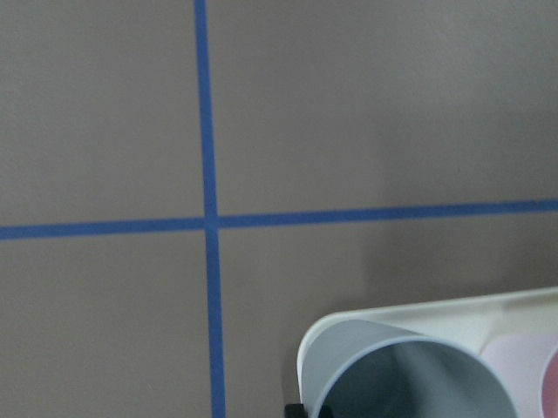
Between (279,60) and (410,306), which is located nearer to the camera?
(410,306)

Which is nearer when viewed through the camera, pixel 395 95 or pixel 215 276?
pixel 215 276

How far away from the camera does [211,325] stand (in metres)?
0.29

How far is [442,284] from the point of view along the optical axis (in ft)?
1.01

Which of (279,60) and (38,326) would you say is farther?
(279,60)

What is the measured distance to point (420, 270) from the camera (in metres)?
0.31

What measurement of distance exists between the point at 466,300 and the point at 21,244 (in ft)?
1.07

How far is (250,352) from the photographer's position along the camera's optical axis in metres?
0.29

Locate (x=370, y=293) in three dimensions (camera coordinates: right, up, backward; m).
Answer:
(0.067, -0.061, -0.301)

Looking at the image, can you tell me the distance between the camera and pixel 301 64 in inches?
13.06

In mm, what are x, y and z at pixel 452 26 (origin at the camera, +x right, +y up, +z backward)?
(150, 160, -350)

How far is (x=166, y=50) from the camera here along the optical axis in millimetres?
324

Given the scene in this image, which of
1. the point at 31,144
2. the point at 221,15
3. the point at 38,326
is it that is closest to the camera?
the point at 38,326

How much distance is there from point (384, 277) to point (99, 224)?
214mm

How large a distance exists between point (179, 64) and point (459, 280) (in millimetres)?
277

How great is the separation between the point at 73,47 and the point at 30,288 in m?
0.19

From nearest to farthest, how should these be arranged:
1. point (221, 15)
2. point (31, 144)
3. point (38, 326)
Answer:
point (38, 326) < point (31, 144) < point (221, 15)

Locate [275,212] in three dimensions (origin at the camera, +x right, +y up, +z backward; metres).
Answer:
(-0.003, -0.001, -0.307)

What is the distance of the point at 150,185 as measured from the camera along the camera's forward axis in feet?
0.99

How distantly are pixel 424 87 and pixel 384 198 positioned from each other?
0.10m

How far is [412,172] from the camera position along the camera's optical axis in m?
0.32

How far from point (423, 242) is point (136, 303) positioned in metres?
0.22

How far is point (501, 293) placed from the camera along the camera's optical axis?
30.9cm
